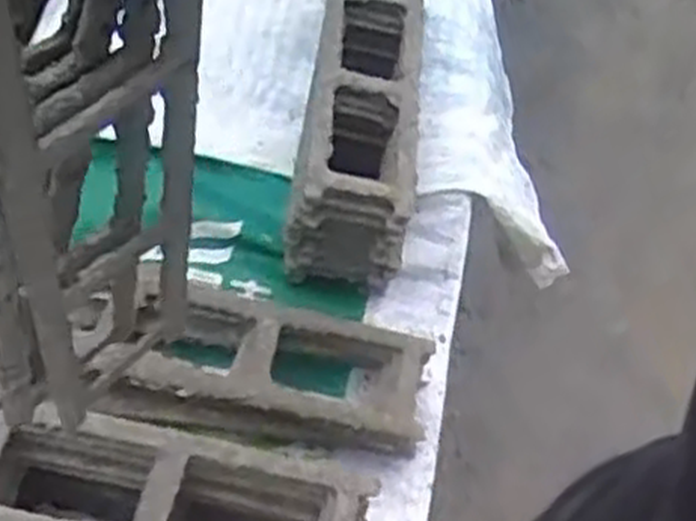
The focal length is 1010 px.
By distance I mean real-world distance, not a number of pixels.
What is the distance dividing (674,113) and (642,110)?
0.207 feet

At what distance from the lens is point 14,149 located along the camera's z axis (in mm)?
326

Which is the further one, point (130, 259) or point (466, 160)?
point (466, 160)

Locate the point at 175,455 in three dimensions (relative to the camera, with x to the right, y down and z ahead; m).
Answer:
(-0.114, 0.129, 0.678)

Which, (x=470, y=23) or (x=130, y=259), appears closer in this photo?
(x=130, y=259)

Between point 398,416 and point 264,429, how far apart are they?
0.361 ft

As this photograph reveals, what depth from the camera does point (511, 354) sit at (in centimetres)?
168.9

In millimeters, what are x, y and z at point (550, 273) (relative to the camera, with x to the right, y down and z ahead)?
(213, 13, 1066)

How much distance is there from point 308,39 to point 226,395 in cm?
45.1

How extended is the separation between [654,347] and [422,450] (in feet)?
3.254

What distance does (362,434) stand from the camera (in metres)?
0.783

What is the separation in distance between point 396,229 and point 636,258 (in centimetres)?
106.8

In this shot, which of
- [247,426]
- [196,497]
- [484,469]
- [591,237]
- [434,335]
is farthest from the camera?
[591,237]

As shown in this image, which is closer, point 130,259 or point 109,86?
point 109,86

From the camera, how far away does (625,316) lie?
1.727 m

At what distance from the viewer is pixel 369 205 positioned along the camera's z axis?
32.77 inches

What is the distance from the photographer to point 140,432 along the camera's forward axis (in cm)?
68.8

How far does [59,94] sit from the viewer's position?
1.152 ft

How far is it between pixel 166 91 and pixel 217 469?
1.203 ft

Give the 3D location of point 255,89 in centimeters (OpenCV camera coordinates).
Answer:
(-9.5, -17.6, 104.1)

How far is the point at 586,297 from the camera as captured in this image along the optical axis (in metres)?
1.732

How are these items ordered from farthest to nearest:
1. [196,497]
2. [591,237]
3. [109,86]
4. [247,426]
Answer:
[591,237] > [247,426] > [196,497] > [109,86]

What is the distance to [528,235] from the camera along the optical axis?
1.019m
